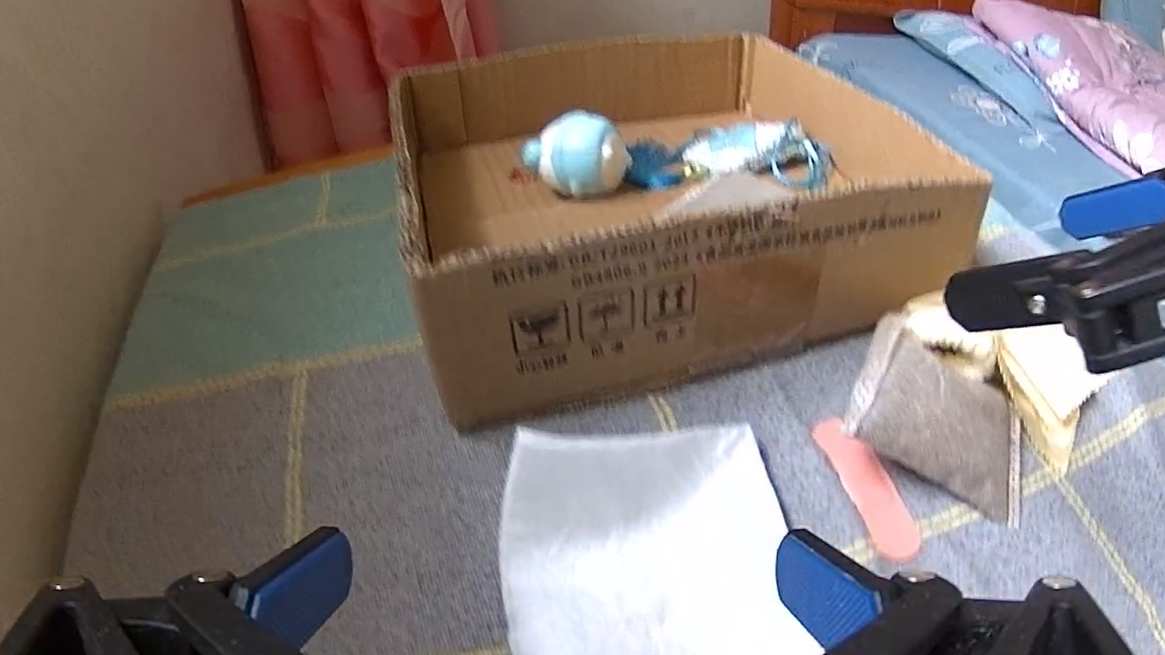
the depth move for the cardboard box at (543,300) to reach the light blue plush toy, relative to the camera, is farther
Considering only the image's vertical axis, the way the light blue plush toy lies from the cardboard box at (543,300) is up.
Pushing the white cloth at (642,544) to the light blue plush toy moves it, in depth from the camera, farther
